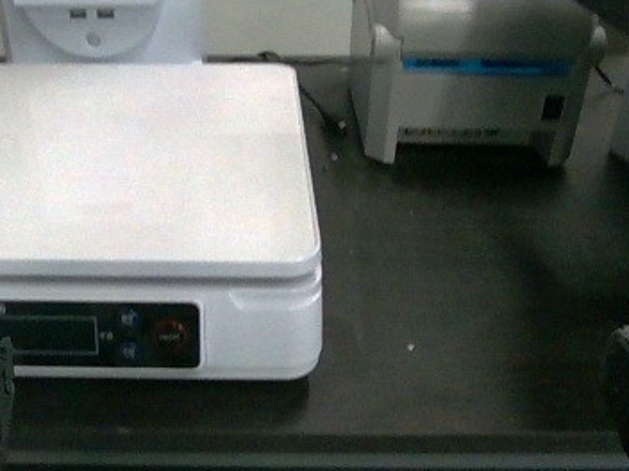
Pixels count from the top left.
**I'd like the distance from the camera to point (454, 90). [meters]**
Approx. 0.608 meters.

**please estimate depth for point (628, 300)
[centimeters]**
Approx. 49.2 centimeters.

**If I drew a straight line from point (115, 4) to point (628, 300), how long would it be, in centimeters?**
Approx. 44.9 centimeters.

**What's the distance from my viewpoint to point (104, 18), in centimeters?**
Approx. 61.8 centimeters.

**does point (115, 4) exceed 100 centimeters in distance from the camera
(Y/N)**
N.

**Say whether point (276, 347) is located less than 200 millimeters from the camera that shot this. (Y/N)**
N.

